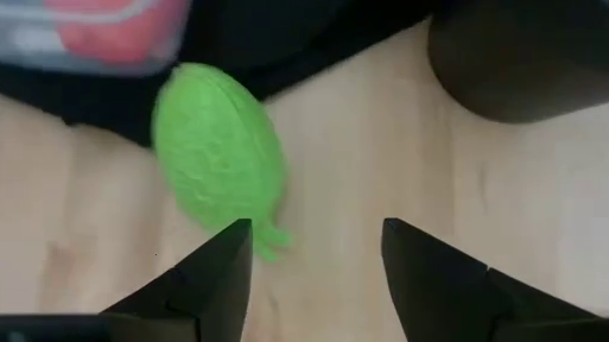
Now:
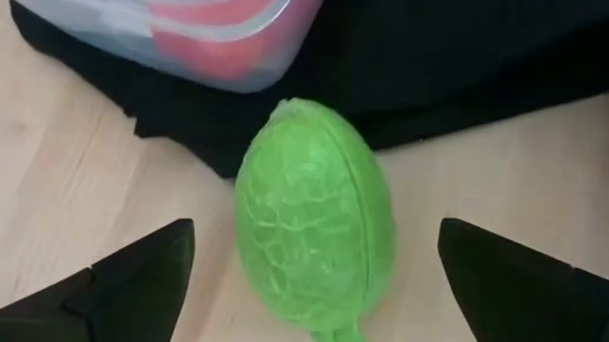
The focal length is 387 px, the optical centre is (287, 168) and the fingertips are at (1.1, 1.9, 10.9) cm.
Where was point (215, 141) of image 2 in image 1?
[129, 119]
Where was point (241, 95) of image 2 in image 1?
[143, 79]
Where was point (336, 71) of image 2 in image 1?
[217, 45]
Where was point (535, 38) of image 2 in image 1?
out of view
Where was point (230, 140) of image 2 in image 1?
[143, 115]
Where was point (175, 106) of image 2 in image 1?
[90, 98]
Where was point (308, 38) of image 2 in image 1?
[189, 24]
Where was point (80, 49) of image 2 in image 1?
out of view
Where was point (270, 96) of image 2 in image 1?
[166, 72]
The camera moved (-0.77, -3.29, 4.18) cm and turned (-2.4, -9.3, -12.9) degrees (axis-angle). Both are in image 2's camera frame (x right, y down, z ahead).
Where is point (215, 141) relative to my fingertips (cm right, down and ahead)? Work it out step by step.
Match in image 1: (129, 119)
Lens distortion: small
Corrected for the turn = (129, 119) rotated by (2.4, 9.3, 12.9) degrees = (213, 79)
Shift in y = 79 - 141 = -62 px
Pixels from centre = 79 - 168 = -89 px
Depth = (focal length * move down - pixels from centre * move ahead) / shift = (387 * (-3.29) - (-89) * 4.18) / (-62) = (-1273.23 - (-372.02)) / (-62) = -901.21 / (-62) = 14.5 cm
Right of the camera = (x - centre x) * depth / focal length = (215 - 287) * 14.5 / 387 = -2.7 cm
Down from the camera = (y - centre y) * depth / focal length = (141 - 168) * 14.5 / 387 = -1.0 cm
Offset = (right, down, depth) - fingertips = (-2.7, -1.0, 14.5) - (1.1, 1.9, 10.9) = (-3.8, -2.9, 3.6) cm
Between the fingers? no
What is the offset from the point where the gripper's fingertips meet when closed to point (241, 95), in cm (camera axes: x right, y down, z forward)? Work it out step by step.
Match in image 1: (143, 79)
Lens distortion: small
Corrected for the turn = (143, 79) rotated by (2.4, 9.3, 12.9) degrees = (233, 44)
Shift in y = 44 - 95 = -51 px
Pixels from centre = 44 - 168 = -124 px
Depth = (focal length * move down - pixels from centre * move ahead) / shift = (387 * (-3.29) - (-124) * 4.18) / (-51) = (-1273.23 - (-518.32)) / (-51) = -754.91 / (-51) = 14.8 cm
Right of the camera = (x - centre x) * depth / focal length = (241 - 287) * 14.8 / 387 = -1.8 cm
Down from the camera = (y - centre y) * depth / focal length = (95 - 168) * 14.8 / 387 = -2.8 cm
Offset = (right, down, depth) - fingertips = (-1.8, -2.8, 14.8) - (1.1, 1.9, 10.9) = (-2.9, -4.7, 3.9) cm
Between the fingers? no
